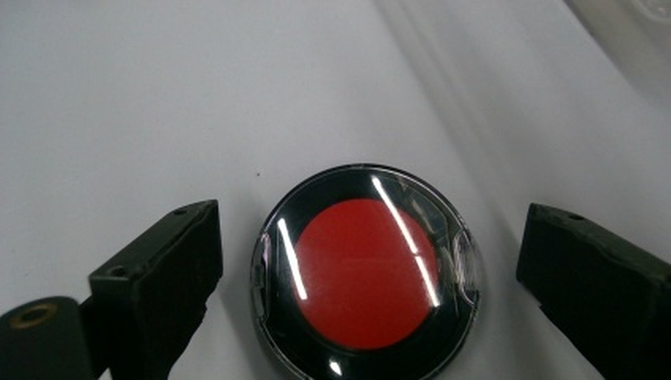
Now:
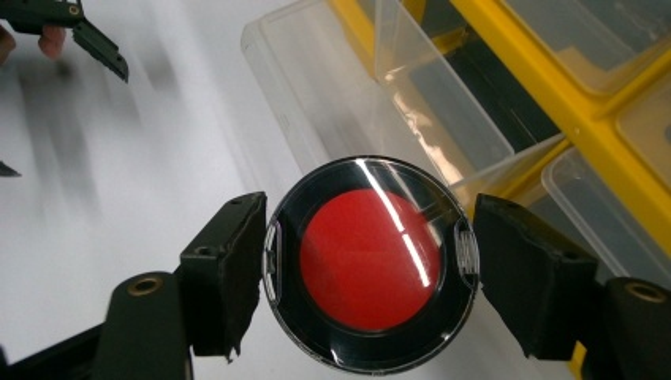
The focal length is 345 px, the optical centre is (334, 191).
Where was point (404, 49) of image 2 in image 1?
out of view
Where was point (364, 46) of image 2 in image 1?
out of view
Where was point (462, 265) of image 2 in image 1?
moved
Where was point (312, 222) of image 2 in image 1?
moved
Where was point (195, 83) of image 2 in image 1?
out of view
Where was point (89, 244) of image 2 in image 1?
[70, 41]
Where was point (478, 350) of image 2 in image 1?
out of view
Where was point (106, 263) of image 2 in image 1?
[100, 72]
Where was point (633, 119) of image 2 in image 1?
out of view
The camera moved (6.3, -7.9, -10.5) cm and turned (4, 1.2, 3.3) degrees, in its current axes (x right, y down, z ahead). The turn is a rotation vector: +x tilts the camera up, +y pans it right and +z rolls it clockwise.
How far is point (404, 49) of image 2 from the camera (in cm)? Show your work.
Same point in image 1: out of view, so can't triangulate
Depth by eye ≈ 19.8 cm
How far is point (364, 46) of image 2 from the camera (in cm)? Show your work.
Same point in image 1: out of view, so can't triangulate
Depth by eye ≈ 26.2 cm
